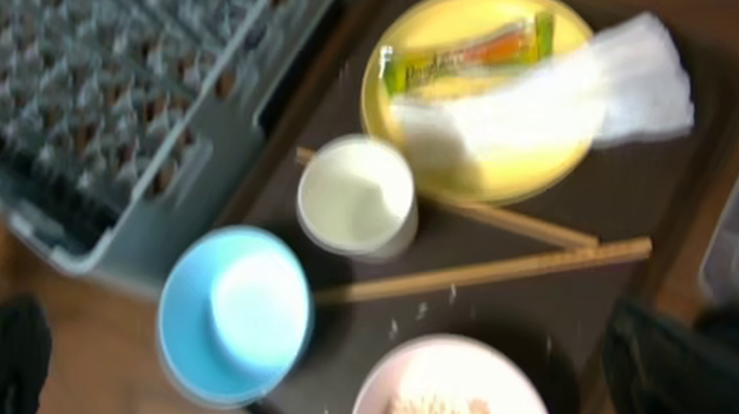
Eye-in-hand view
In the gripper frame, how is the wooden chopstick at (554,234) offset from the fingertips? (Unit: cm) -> 16.5 cm right / 15.6 cm down / 26.3 cm forward.
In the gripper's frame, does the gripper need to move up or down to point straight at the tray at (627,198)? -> Down.
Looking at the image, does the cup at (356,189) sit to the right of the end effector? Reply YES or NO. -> YES.
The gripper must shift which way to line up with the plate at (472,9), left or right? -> Right.
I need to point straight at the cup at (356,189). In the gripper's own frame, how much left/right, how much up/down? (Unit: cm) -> 2.4 cm right / 12.9 cm down.
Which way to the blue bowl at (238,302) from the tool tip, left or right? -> Left.
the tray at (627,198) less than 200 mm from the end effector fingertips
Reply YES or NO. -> NO.
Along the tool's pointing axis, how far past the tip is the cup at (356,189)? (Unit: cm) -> 27.9 cm.
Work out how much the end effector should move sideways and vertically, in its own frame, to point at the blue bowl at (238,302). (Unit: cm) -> 6.7 cm left / 23.6 cm down.
